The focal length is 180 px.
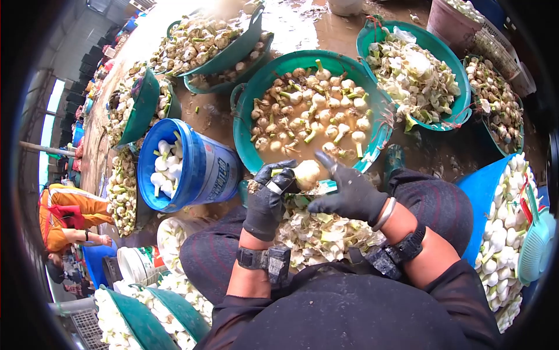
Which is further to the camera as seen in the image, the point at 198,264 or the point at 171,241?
the point at 171,241

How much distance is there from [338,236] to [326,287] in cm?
24.5

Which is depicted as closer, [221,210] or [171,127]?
[171,127]

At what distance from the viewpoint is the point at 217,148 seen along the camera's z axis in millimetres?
642

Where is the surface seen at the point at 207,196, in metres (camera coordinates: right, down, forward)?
(-0.297, 0.080, 0.606)

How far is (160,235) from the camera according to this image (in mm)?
620

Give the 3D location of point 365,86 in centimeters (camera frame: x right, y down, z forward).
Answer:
(28.7, -33.1, 57.7)

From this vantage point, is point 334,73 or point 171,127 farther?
point 334,73

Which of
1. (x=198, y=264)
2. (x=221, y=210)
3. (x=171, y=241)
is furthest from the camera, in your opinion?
(x=221, y=210)

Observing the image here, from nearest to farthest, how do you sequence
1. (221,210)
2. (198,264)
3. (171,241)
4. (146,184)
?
(198,264), (146,184), (171,241), (221,210)

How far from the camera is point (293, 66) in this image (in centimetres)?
66.6

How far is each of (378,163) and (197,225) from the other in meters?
0.790

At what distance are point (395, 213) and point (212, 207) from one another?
827mm

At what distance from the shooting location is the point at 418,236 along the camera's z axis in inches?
7.68

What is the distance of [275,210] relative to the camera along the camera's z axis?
281 mm

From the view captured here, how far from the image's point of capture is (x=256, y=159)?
660mm

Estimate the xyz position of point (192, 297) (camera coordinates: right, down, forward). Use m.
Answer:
(-0.447, 0.569, 0.595)

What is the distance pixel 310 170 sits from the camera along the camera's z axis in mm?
295

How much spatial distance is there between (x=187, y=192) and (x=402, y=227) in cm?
54.8

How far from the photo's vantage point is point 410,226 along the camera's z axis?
0.203 metres

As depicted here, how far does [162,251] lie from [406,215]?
88.8cm

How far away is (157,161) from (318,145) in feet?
2.027

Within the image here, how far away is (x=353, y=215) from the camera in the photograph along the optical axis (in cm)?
24.7
